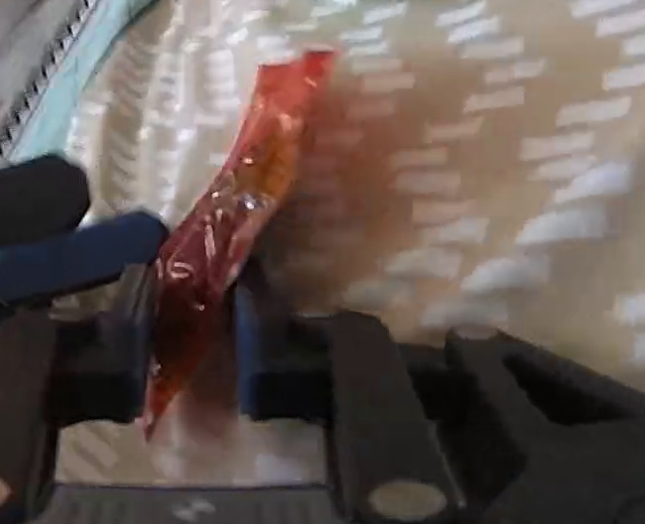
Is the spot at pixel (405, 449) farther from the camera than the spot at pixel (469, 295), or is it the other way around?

The spot at pixel (469, 295).

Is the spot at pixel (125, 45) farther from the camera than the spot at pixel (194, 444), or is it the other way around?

The spot at pixel (125, 45).

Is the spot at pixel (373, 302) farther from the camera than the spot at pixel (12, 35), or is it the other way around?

The spot at pixel (12, 35).

